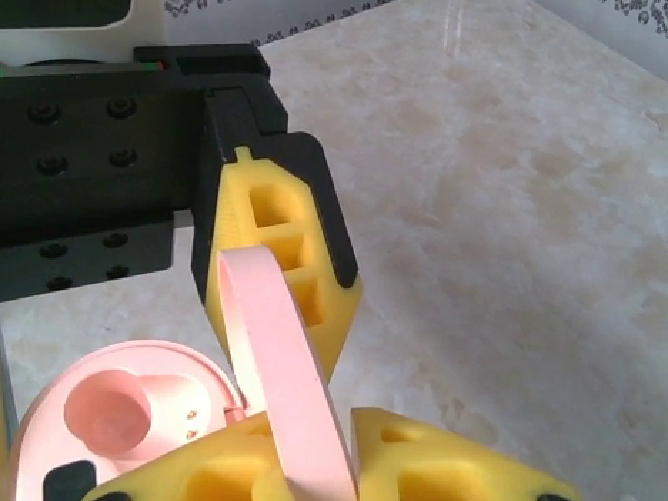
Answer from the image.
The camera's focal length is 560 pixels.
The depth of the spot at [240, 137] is 128mm.
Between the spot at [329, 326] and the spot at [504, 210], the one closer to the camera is the spot at [329, 326].
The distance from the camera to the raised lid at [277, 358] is 75mm.
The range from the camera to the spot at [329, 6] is 783mm.
